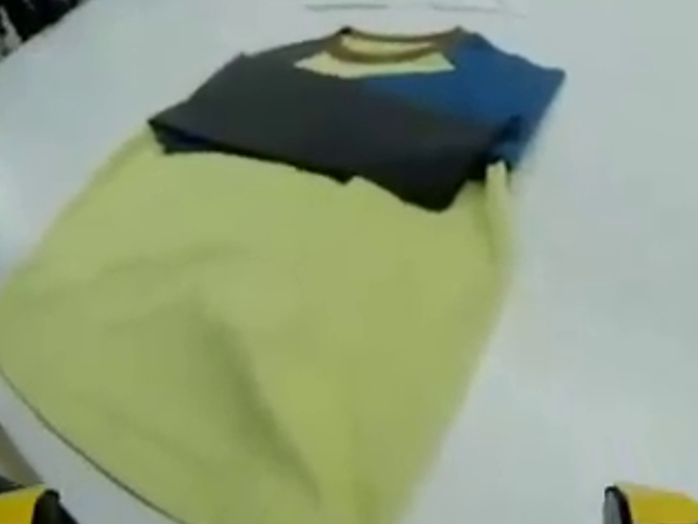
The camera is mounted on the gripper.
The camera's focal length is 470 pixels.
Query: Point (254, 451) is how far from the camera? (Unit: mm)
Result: around 182 millimeters
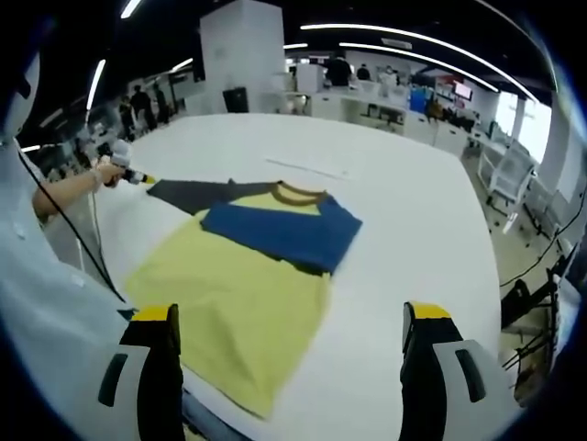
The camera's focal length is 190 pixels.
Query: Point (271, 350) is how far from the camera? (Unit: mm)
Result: around 216 millimeters
